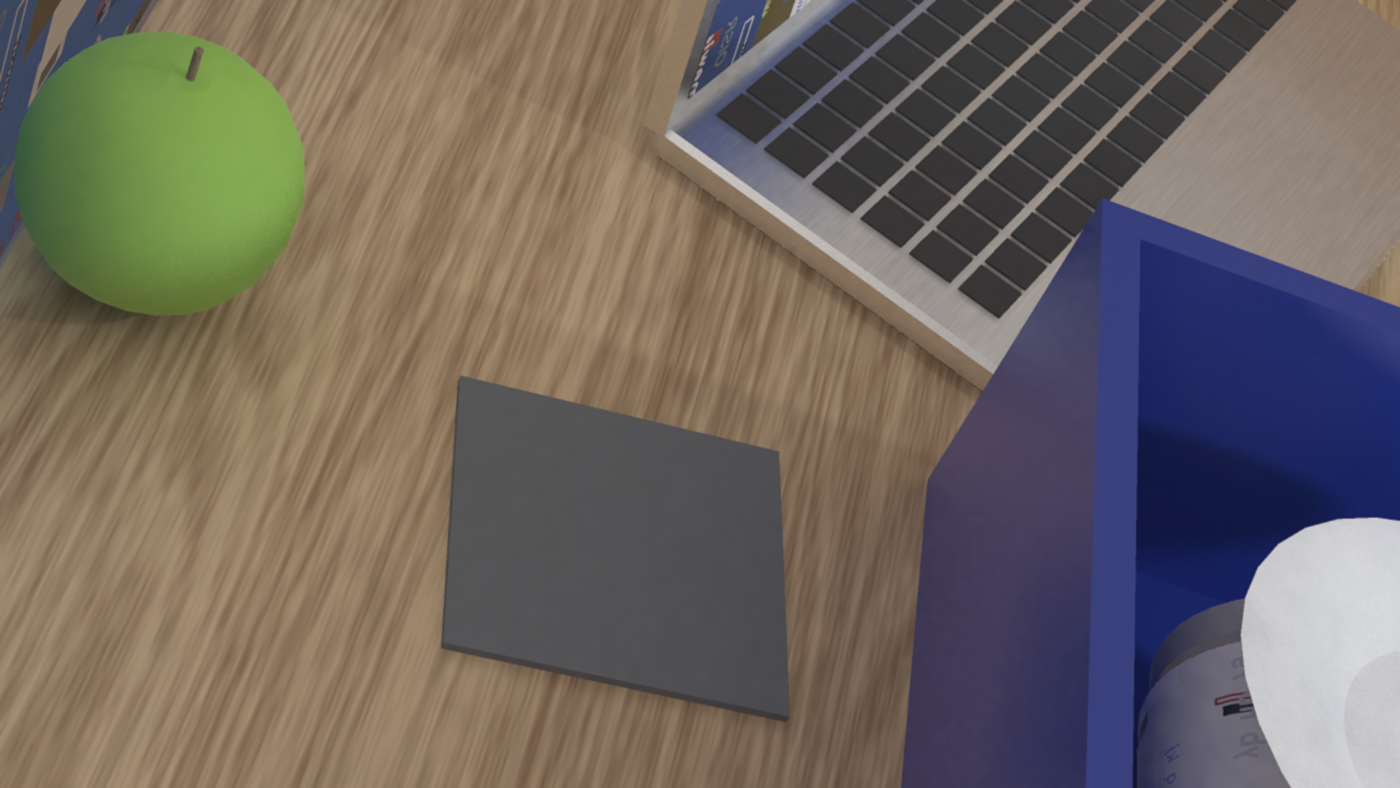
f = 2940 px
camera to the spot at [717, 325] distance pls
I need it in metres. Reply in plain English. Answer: Roughly 0.887 m from the viewpoint.
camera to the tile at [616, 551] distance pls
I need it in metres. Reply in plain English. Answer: Roughly 0.808 m from the viewpoint.
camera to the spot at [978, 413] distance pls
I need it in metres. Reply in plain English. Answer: Roughly 0.843 m from the viewpoint.
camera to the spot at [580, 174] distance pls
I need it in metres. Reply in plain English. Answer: Roughly 0.911 m from the viewpoint.
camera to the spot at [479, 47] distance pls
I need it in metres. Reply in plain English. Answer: Roughly 0.935 m from the viewpoint.
